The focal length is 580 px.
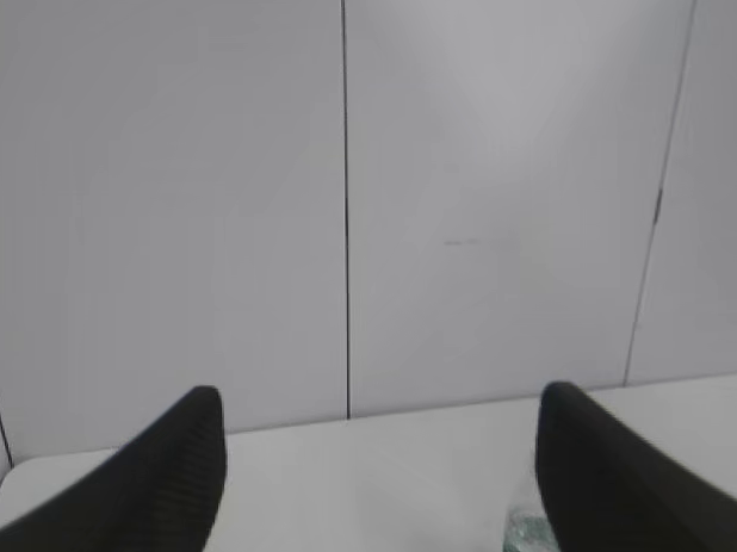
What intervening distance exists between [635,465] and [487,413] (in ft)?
2.338

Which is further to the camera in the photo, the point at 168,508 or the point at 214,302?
the point at 214,302

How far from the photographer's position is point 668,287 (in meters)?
0.761

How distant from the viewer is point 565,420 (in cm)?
10.3

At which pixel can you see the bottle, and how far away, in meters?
(525,537), 0.481 meters

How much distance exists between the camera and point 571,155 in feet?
2.154

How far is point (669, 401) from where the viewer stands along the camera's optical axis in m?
0.796

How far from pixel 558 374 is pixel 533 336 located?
0.253ft

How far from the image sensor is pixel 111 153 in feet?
1.871

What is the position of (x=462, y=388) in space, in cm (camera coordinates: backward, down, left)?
(-77.4, 14.6, -12.2)

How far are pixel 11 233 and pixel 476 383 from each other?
562 mm

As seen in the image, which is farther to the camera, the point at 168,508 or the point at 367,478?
the point at 367,478

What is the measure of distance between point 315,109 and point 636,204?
1.303ft

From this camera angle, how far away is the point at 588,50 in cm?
60.8

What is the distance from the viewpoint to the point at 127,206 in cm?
59.5

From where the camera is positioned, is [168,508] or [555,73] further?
[555,73]

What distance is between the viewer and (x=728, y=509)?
76 millimetres

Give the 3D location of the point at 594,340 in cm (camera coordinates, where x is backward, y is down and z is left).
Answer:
(-77.8, 8.4, -29.7)
